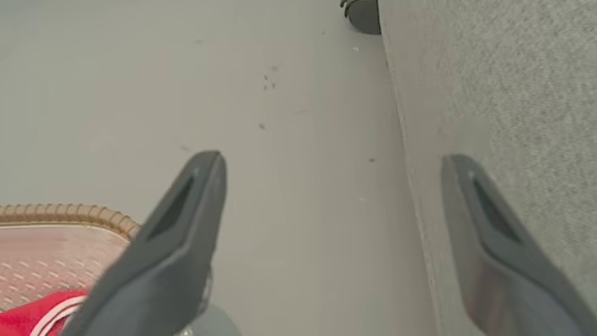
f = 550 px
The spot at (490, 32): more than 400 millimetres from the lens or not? nope
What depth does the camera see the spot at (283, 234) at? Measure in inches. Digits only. 18.6
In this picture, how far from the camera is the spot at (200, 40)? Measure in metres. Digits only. 0.610
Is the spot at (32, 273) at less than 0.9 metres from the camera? yep
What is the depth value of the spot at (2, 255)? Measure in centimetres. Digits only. 36.6
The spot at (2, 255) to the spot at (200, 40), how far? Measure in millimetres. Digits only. 328
